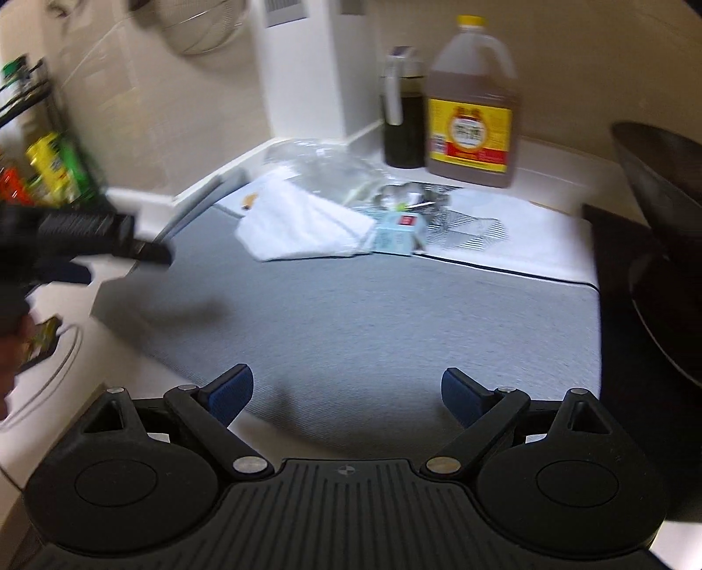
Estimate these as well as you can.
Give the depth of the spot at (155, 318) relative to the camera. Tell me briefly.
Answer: Maybe 28.4 cm.
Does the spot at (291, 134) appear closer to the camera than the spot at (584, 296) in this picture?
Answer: No.
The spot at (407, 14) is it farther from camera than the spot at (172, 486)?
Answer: Yes.
